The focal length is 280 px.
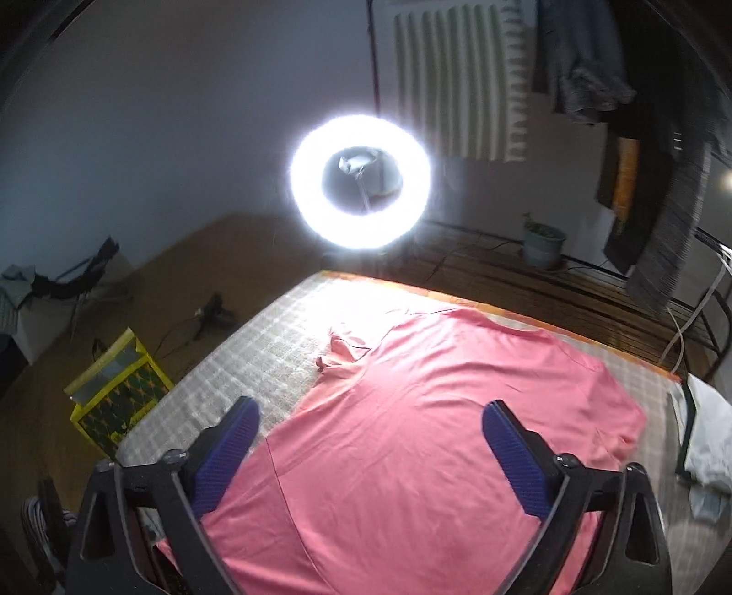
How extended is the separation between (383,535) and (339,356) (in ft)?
0.910

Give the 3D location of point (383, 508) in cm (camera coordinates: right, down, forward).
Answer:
(1.5, 20.0, 25.6)

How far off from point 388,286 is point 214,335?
78.5cm

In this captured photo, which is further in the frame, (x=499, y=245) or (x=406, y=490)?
(x=499, y=245)

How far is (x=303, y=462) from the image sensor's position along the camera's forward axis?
0.315 m

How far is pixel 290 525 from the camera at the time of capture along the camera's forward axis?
247 millimetres

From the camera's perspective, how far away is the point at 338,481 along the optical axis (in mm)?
286

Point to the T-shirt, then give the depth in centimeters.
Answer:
[435,434], 32.0 centimeters

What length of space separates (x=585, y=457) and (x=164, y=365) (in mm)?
1272

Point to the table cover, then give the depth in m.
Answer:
[274, 330], 0.535 m

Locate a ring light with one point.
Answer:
(361, 181)

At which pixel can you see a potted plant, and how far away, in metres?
[544,238], 0.720 metres

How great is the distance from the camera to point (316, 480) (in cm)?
29.2

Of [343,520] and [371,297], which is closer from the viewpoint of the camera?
[343,520]

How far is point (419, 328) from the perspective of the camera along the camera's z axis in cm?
47.9

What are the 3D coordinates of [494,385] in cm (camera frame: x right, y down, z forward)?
(17.5, 9.2, 36.4)

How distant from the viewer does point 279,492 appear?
0.927 ft

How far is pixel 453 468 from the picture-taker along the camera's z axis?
0.926 feet

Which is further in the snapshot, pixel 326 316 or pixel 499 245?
pixel 499 245

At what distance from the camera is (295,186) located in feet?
1.564

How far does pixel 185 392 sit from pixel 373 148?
1.807ft
